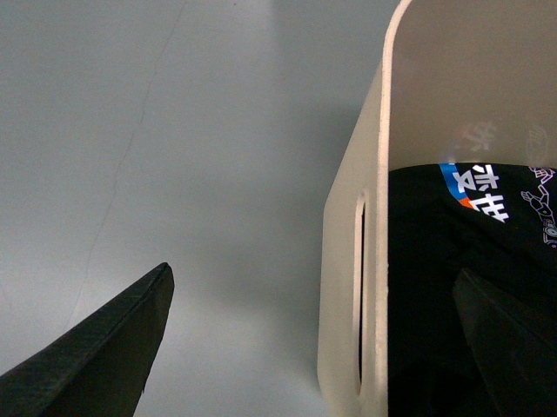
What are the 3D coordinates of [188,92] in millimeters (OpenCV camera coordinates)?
(-85, -115, 328)

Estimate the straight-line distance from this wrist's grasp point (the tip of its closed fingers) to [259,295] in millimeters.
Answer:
191

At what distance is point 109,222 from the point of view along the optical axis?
297 mm

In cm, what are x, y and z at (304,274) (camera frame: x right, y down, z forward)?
(2.1, 5.1, 28.8)

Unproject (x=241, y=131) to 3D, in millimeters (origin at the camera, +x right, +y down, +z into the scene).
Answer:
(-34, -75, 319)

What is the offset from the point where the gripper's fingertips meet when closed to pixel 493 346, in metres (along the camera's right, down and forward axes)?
(0.042, 0.014, -0.018)

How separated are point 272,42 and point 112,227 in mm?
231

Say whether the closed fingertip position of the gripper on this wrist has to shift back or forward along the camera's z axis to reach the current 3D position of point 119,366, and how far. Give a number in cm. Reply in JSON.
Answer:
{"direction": "back", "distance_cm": 2.9}

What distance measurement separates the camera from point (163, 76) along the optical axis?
331mm

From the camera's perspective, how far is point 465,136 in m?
0.260

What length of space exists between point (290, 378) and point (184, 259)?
127 millimetres

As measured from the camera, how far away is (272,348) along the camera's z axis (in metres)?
0.273

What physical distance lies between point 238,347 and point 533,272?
0.242 metres

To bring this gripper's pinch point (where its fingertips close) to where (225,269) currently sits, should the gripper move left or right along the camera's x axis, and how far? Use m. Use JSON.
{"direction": "left", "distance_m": 0.054}

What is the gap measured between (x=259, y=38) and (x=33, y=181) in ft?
0.816

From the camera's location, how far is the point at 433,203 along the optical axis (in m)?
0.292

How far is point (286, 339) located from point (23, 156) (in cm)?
28.2

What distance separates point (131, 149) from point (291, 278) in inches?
7.22

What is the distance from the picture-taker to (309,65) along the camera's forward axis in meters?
0.335

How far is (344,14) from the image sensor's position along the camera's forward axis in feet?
1.147

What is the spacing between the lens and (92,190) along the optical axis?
0.304m

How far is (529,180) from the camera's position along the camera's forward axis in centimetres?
29.7
